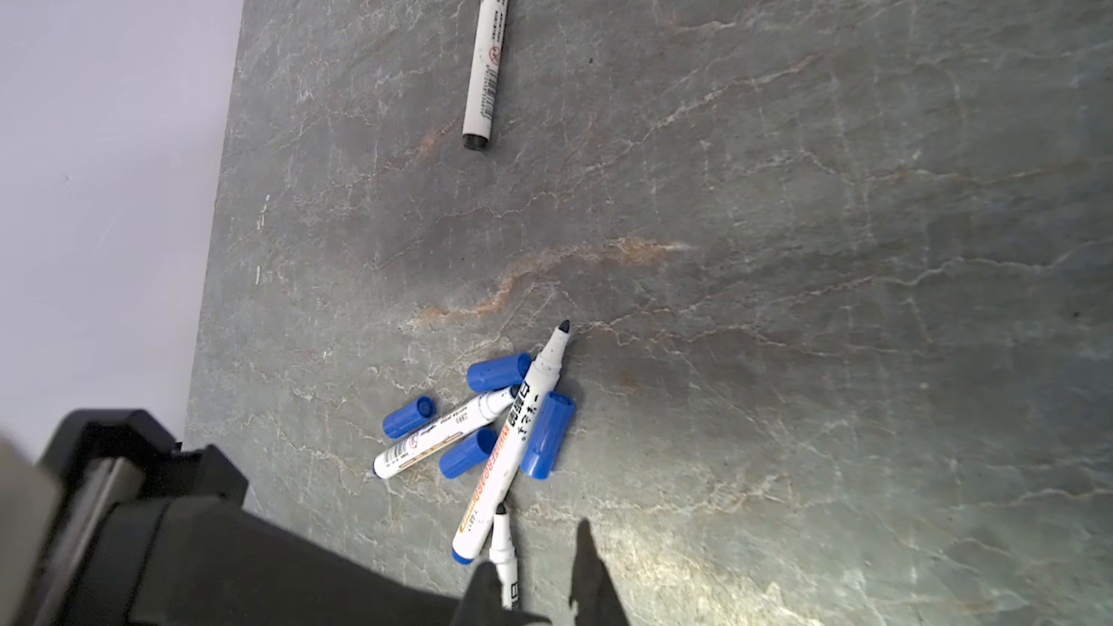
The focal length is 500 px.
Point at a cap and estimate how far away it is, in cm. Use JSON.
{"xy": [555, 416], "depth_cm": 21.6}
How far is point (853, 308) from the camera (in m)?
0.154
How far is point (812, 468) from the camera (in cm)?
15.8
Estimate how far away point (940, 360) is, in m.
0.140
